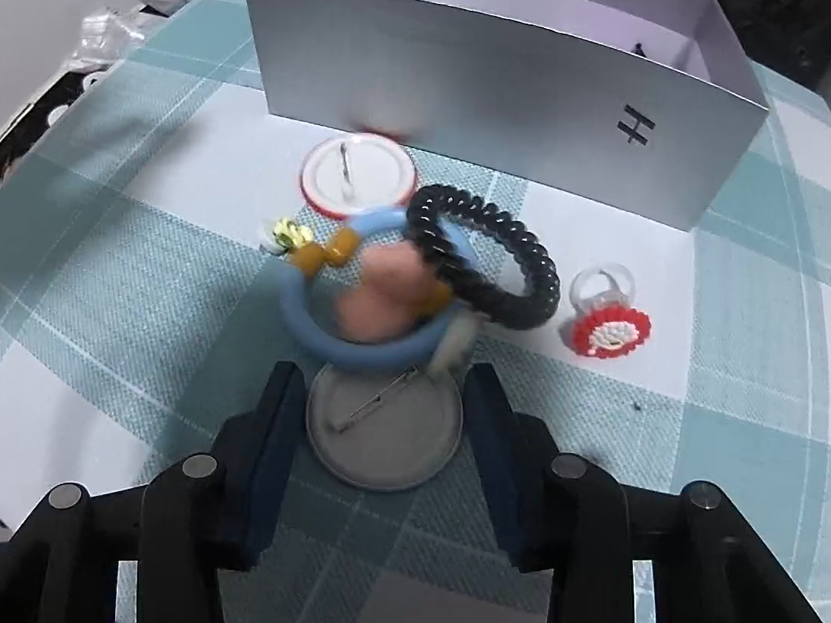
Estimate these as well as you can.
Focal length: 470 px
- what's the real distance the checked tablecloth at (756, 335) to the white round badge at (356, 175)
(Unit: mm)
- around 161 mm
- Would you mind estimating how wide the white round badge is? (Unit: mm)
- around 42 mm
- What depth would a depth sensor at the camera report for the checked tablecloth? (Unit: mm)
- around 130 mm
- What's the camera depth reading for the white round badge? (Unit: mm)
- around 168 mm
